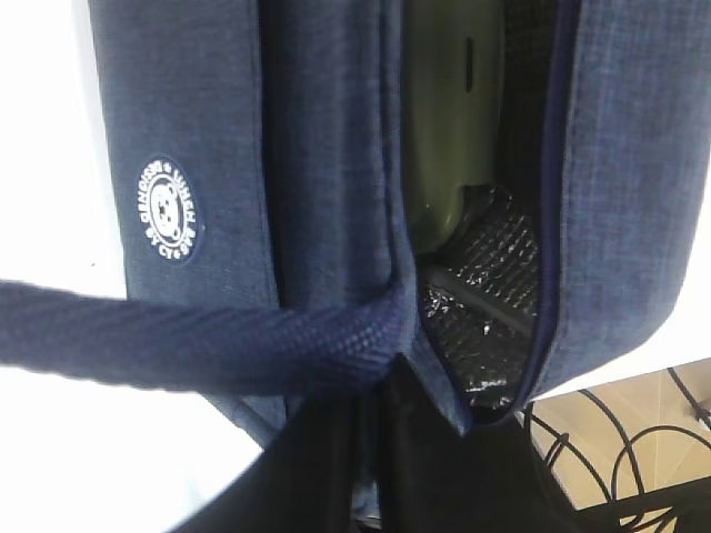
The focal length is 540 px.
Taking depth into account, the spot at <314, 456> and the spot at <6, 382> are 24.5 centimetres apart.
The vector from the spot at <31, 453> to the spot at <437, 465> has a length of 26.9 centimetres.
Between the spot at <31, 453> and the spot at <331, 394>, the one that comes first in depth is the spot at <331, 394>.
From the camera's viewpoint, the closer of the spot at <408, 409> and the spot at <6, 382> is the spot at <408, 409>.
